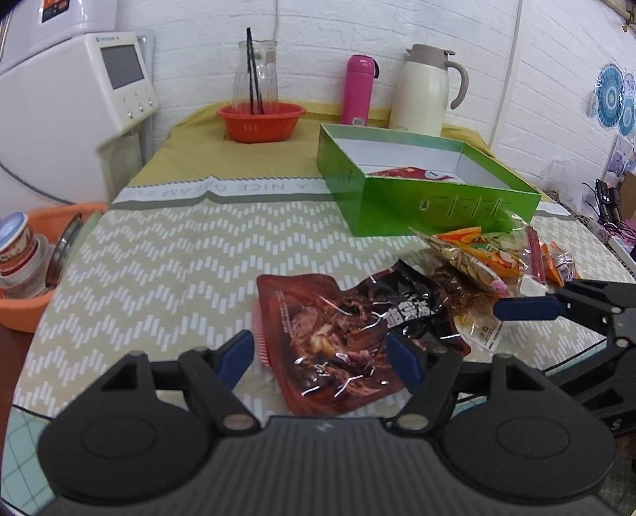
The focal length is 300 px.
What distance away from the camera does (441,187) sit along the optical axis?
0.289m

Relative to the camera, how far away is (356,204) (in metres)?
0.294

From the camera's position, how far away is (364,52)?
58.1cm

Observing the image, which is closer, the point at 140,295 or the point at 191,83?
the point at 140,295

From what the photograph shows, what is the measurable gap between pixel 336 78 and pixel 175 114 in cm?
40.6

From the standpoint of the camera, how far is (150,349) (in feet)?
0.582

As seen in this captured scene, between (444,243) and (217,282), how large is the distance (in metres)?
0.194

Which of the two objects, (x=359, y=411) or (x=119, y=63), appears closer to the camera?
(x=359, y=411)

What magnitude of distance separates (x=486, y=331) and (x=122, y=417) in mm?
251

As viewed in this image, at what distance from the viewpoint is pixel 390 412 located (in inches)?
6.54

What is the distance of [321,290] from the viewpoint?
21.3 centimetres

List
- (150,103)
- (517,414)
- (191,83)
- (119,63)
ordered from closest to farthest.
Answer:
(517,414), (119,63), (150,103), (191,83)

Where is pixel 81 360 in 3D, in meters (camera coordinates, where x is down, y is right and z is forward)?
(0.072, -0.184, 0.154)

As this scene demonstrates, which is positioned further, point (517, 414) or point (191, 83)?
point (191, 83)

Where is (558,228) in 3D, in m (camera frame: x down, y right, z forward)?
(-0.066, 0.429, 0.424)

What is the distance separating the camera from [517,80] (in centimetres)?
64.3

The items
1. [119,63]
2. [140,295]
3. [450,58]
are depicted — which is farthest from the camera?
[450,58]

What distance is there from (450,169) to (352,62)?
1.054ft

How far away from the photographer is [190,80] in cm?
54.9

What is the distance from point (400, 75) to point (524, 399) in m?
0.725

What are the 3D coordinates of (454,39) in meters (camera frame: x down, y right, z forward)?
(-0.602, 0.338, 0.564)

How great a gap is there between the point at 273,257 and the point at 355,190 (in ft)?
0.352

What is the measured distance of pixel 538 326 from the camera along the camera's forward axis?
234mm
